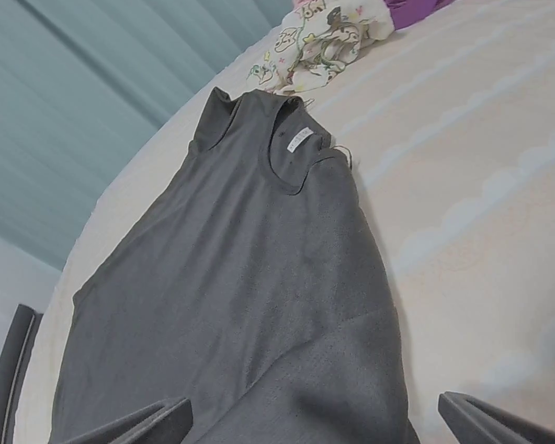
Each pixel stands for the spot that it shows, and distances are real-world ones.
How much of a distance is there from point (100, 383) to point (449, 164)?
0.428 meters

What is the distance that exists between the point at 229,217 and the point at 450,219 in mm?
203

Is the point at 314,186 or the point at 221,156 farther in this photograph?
the point at 221,156

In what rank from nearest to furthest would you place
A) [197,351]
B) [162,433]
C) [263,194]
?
[162,433], [197,351], [263,194]

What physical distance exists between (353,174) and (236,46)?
63.27 inches

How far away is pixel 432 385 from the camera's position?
9.4 cm

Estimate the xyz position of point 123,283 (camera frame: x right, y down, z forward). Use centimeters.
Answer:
(-24.0, 8.8, 38.4)

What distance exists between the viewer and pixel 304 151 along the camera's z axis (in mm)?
265

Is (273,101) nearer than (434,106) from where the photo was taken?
No

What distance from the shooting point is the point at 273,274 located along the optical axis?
189mm

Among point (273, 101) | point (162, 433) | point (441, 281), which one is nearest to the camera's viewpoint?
point (162, 433)

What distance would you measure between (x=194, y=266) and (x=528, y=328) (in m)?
0.268

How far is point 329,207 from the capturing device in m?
0.188

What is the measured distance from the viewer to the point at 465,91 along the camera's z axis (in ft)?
0.602

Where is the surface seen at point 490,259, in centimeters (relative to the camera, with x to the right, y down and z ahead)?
(10.3, 1.5, 10.7)

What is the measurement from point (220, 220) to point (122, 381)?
0.680ft

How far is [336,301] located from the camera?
140 mm

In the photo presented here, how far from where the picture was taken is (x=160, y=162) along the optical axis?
737 mm

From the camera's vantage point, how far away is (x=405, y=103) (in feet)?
0.723

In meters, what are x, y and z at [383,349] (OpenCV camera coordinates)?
(0.049, 0.058, 0.110)

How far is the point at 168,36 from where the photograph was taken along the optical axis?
1344 millimetres

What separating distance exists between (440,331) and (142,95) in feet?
6.110

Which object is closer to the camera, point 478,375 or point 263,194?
point 478,375
